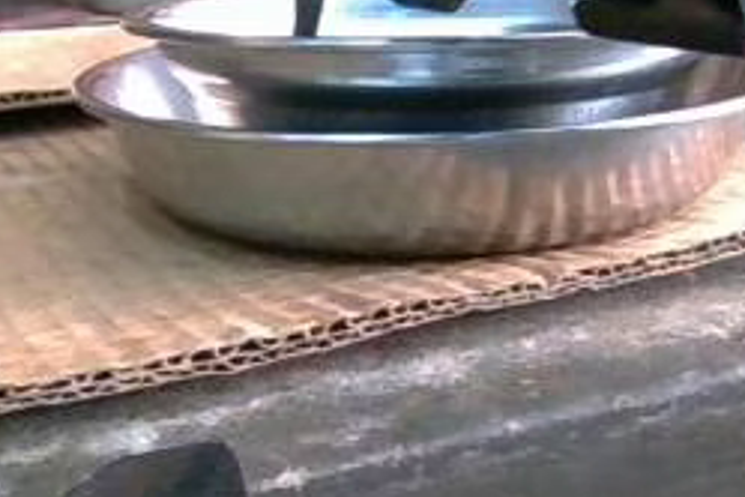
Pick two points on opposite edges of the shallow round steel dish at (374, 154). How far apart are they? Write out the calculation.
Real size ≈ 12.6 cm
Edge pixels: (123, 152), (733, 158)
Apparent size = sqrt((733 - 123)^2 + (158 - 152)^2) = 610 px
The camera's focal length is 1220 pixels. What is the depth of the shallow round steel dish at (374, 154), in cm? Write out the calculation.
Depth = focal length * real size / apparent size = 1220 * 12.6 / 610 = 25.2 cm
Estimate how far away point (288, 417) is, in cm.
19.2
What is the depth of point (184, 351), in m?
0.190
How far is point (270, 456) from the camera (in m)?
0.181
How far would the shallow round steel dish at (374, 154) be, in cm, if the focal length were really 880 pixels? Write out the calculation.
Depth = focal length * real size / apparent size = 880 * 12.6 / 610 = 18.2 cm
